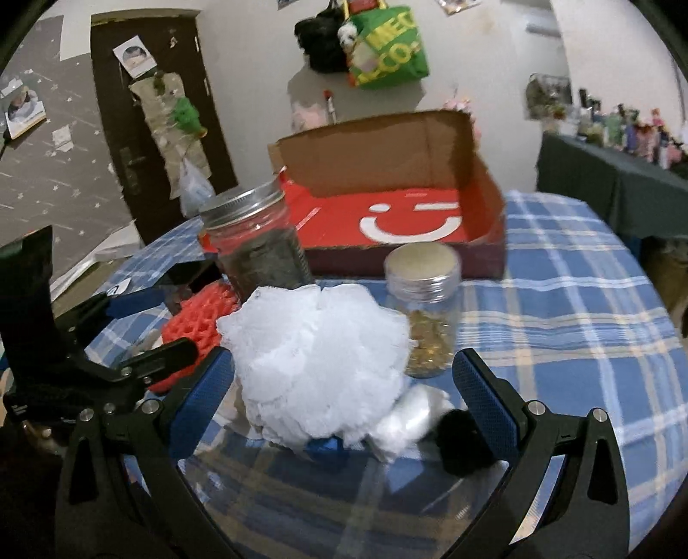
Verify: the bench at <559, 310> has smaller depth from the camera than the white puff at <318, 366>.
No
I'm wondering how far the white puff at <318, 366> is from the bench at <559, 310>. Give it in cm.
19.8 cm
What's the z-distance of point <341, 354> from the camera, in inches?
3.9 in
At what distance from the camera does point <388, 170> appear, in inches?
17.2 in
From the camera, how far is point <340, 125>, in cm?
41.5 cm
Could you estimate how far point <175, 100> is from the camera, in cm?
103.9 cm
